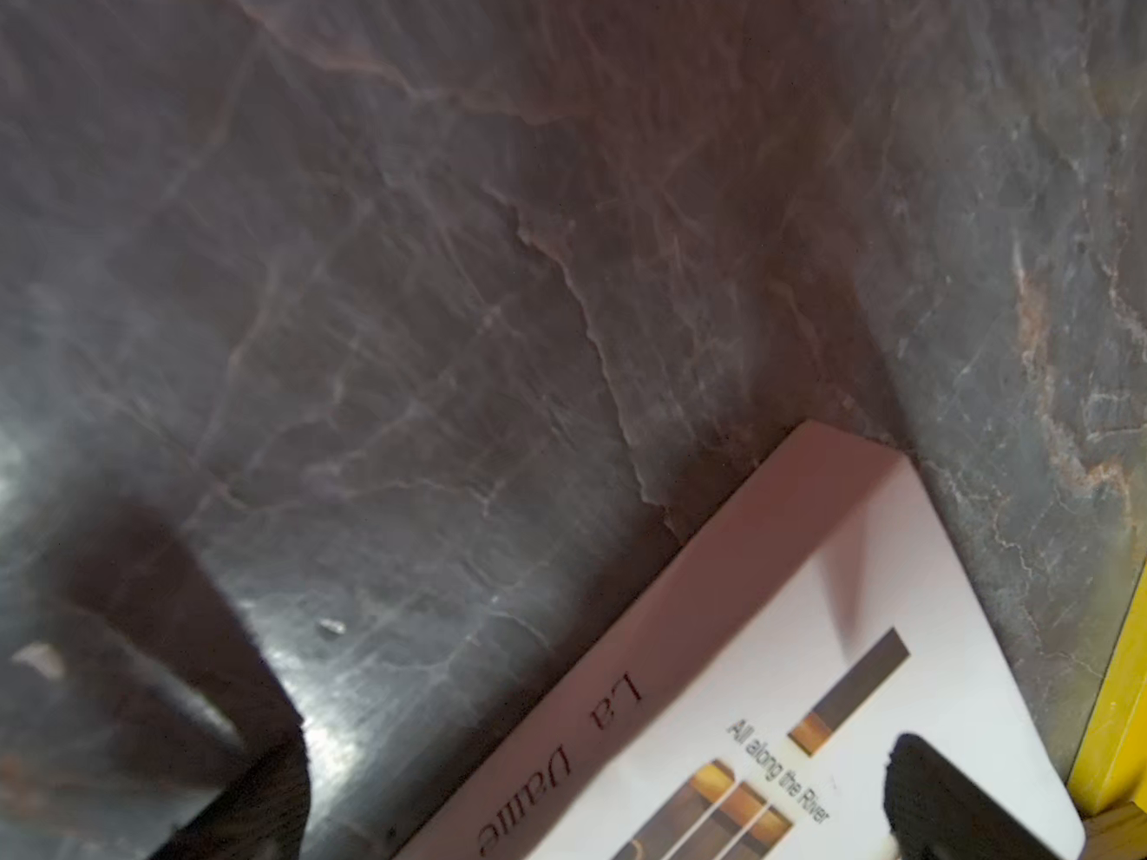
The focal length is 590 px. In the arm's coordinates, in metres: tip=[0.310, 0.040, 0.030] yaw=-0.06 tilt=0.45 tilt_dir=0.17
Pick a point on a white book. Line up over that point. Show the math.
White book: pixel (670, 823)
Going straight down, the gripper lands at: (577, 748)
Gap right in the image ~ 0.016 m
Gap up in the image ~ -0.017 m
Image right, in the arm's axes = (cos(yaw), sin(yaw)) = (cos(-0.06), sin(-0.06)) = (0.998, -0.060)
Image up, in the arm's axes = (-sin(yaw), cos(yaw)) = (0.060, 0.998)
Move = gap right * image right + gap up * image up = 0.016 * (0.998, -0.060) + (-0.017) * (0.060, 0.998) = (0.015, -0.018) m
Target = tip + move = (0.310, 0.040) + (0.015, -0.018) = (0.325, 0.022) m
Length of the move = sqrt(0.015**2 + (-0.018)**2) = 0.023 m
Lined up before moving (within 0.02 m)? 0.023 >= 0.02, so no
